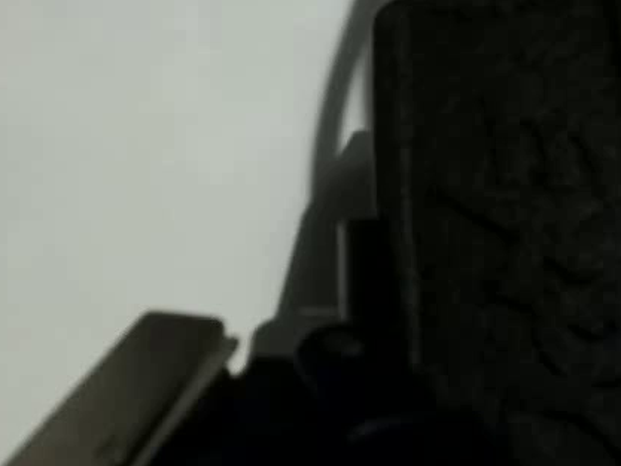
the spot at (463, 57)/the spot at (194, 27) farther from lens: The spot at (194, 27)
the dark felt-textured block @ (521, 128) depth from viewpoint: 169 millimetres
camera depth of the spot at (102, 195): 229 millimetres
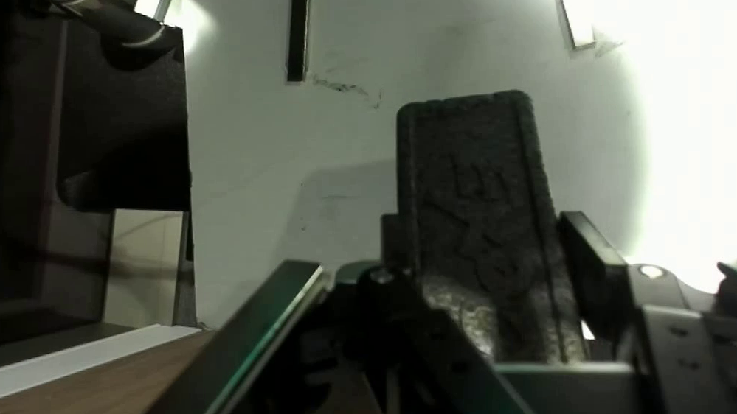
the spot at (707, 149)/the spot at (164, 246) farther from lens: The spot at (164, 246)
the spot at (140, 337) depth from viewpoint: 1254 millimetres
camera depth of the spot at (248, 113): 301 millimetres
